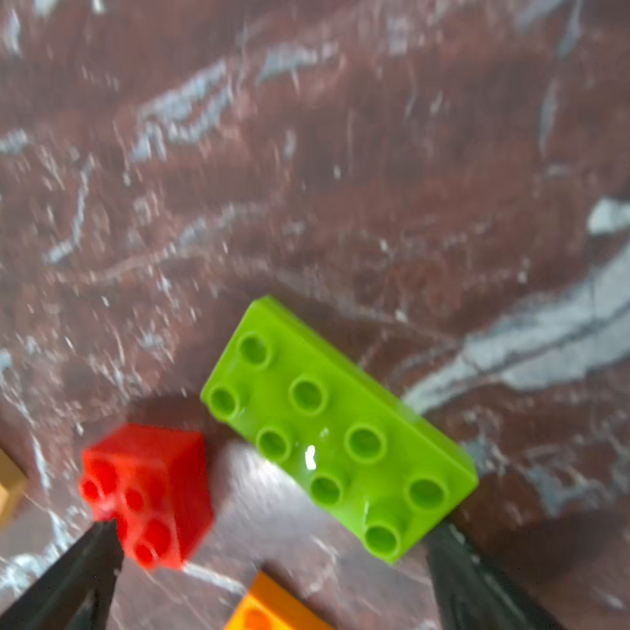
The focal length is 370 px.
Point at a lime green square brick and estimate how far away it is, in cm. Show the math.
Pixel: (374, 464)
Edges: (231, 339), (439, 521)
Span in the image = sqrt((439 - 231)^2 + (521 - 339)^2) = 276 px
Actual span: about 6.1 cm
Depth = focal length * actual span / span in the image = 370 * 6.1 / 276 = 8.2 cm
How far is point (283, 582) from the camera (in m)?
0.12
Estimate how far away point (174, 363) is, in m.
0.12
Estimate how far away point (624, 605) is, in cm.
8.5
